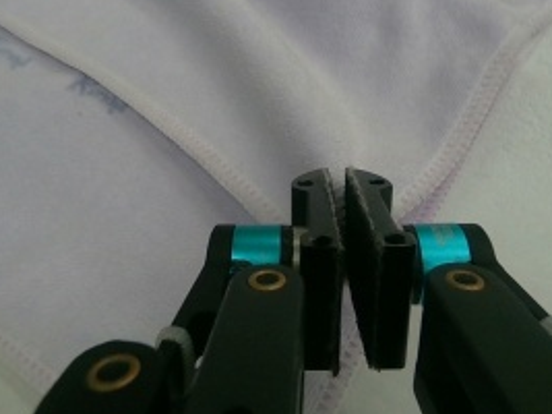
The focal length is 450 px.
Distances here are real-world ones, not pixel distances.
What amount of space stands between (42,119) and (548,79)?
0.19 m

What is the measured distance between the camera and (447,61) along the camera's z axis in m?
0.17

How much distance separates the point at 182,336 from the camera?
65 mm

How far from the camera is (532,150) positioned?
0.15m

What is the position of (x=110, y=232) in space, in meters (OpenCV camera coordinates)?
(-0.051, 0.008, 0.141)

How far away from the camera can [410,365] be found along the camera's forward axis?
0.352 ft

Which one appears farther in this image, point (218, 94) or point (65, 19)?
point (65, 19)

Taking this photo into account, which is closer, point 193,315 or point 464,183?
point 193,315

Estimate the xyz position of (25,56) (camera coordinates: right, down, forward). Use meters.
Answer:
(-0.105, -0.063, 0.188)

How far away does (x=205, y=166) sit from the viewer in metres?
0.14

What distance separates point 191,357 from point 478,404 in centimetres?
3.9

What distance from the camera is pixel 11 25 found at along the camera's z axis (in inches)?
7.79

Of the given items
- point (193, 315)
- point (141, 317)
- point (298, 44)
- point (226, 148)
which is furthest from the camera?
point (298, 44)

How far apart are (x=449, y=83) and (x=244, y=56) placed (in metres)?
0.08

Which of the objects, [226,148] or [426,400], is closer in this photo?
[426,400]

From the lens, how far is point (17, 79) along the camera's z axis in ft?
0.59

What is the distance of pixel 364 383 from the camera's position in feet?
0.35

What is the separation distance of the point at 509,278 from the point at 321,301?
0.03m

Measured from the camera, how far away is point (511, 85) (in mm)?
161

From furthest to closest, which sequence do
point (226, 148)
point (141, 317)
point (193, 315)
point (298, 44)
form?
point (298, 44) → point (226, 148) → point (141, 317) → point (193, 315)

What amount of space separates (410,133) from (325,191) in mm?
69

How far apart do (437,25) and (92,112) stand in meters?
0.14

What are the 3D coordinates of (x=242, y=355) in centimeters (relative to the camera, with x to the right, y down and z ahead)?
(-0.4, 1.8, 5.5)
